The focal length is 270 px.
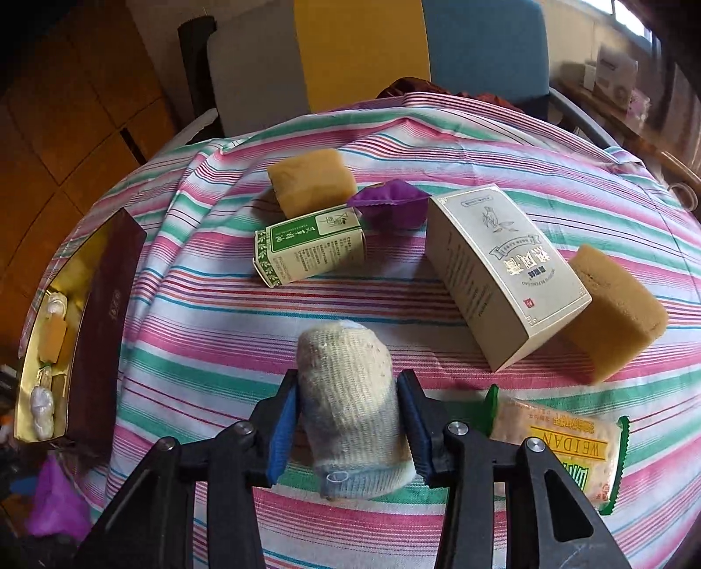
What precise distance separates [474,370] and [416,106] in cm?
30.9

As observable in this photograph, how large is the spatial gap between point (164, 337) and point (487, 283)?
218mm

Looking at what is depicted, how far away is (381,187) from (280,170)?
0.315ft

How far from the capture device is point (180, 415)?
5.71 inches

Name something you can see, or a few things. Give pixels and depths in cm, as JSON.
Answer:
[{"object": "table", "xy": [209, 315], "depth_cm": 18.2}, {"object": "rolled sock", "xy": [348, 408], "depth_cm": 9.2}]

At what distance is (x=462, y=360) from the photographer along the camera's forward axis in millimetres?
142

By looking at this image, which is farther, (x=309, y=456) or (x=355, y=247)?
(x=355, y=247)

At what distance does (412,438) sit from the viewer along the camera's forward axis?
8.7 cm

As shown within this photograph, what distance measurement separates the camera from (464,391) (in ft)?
0.438

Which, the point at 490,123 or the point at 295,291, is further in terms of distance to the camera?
the point at 490,123

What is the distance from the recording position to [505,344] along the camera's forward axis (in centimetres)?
11.4

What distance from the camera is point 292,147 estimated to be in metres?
0.289

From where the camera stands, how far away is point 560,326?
4.01 inches

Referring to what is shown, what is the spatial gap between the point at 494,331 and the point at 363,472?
9.2 cm

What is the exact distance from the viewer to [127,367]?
15.2 centimetres

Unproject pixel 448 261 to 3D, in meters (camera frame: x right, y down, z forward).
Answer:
(0.059, -0.027, 0.150)

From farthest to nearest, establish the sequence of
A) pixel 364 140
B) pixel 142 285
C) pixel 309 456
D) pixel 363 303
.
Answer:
pixel 364 140
pixel 142 285
pixel 363 303
pixel 309 456

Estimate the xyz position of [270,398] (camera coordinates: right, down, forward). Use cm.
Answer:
(-3.0, 3.5, 9.5)
